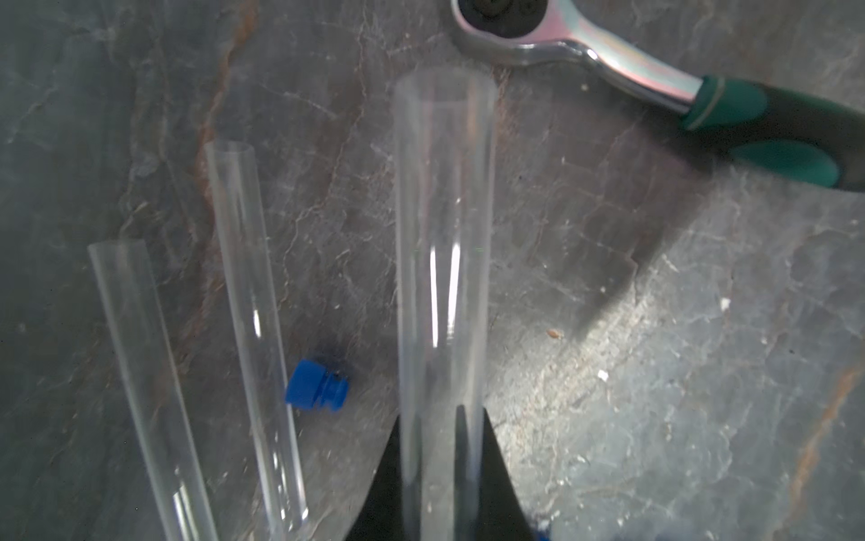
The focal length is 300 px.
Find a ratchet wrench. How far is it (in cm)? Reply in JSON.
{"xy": [654, 84], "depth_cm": 10.4}
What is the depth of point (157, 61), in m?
0.116
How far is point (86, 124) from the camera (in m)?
0.118
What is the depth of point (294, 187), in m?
0.118
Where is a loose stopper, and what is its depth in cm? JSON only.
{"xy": [317, 384], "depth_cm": 11.2}
